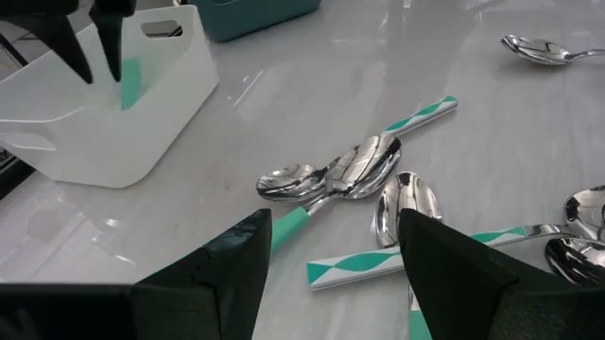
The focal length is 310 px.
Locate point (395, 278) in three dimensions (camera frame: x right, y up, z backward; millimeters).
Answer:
(51, -60, -173)

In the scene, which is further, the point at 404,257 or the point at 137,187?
the point at 137,187

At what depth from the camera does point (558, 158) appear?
8.03 inches

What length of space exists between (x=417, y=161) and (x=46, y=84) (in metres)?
0.368

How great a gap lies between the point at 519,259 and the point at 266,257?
0.490 feet

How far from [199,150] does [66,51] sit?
0.133m

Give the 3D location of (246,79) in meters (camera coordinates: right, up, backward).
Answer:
(-0.070, 0.111, -0.365)

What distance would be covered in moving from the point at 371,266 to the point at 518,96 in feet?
0.652

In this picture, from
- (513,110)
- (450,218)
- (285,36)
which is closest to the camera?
(450,218)

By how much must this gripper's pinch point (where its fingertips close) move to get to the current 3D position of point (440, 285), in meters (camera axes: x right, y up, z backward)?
(0.025, -0.010, 0.031)

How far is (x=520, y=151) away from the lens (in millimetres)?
214

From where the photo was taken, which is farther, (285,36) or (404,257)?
(285,36)

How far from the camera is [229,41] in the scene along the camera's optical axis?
17.97 inches

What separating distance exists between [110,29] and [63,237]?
6.78 inches

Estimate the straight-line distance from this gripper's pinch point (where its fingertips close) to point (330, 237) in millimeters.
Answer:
93

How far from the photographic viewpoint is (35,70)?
0.986 ft

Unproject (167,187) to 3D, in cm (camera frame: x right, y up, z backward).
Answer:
(-11.8, -1.3, -26.3)

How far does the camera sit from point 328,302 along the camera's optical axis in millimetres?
171

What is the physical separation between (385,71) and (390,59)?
0.080 feet

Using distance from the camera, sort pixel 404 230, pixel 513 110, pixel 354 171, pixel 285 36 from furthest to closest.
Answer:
pixel 285 36 → pixel 513 110 → pixel 354 171 → pixel 404 230

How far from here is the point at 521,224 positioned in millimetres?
179

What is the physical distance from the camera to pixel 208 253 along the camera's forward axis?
0.236 feet

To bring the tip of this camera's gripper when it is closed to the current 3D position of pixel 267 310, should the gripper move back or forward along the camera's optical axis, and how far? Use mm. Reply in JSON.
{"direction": "forward", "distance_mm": 66}

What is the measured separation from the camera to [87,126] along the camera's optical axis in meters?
0.228

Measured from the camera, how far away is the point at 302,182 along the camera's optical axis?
216 mm

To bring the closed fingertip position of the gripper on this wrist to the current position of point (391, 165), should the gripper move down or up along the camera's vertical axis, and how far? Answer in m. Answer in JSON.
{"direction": "up", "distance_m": 0.024}

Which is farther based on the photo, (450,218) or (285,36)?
(285,36)
